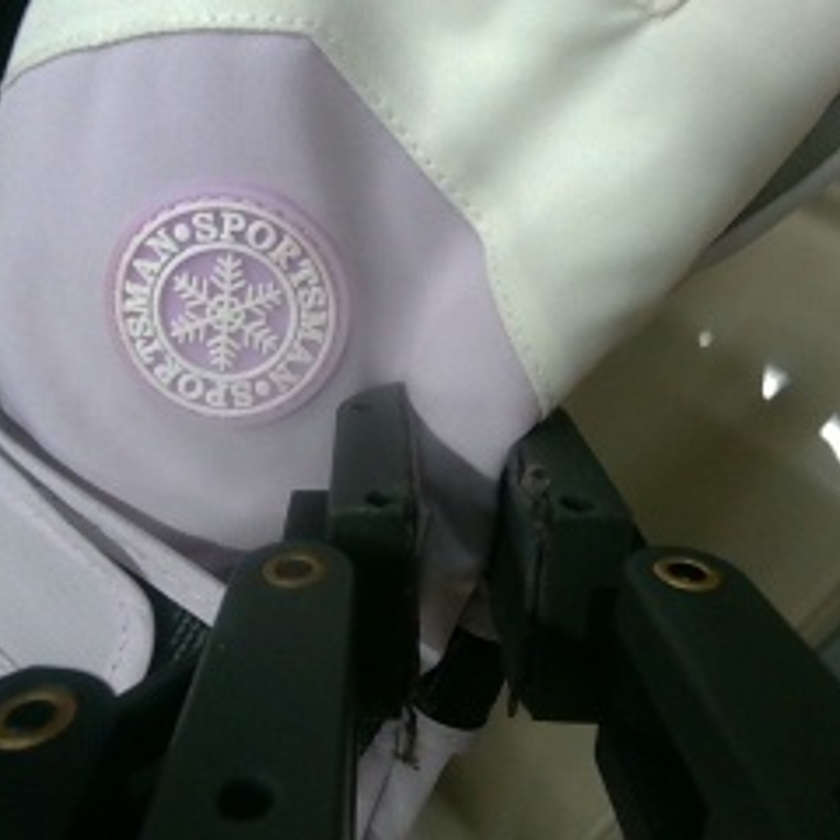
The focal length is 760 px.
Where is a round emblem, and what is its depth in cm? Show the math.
Location: (229, 306)
Opposite edges: (117, 306), (341, 306)
Size in pixels = 341 - 117 = 224 px
Physical size ≈ 2.8 cm
Distance from the camera = focal length × physical size / size in pixels = 760 × 2.8 / 224 = 9.5 cm
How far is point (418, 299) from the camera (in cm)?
9.5
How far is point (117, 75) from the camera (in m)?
0.088
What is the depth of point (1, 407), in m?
0.106
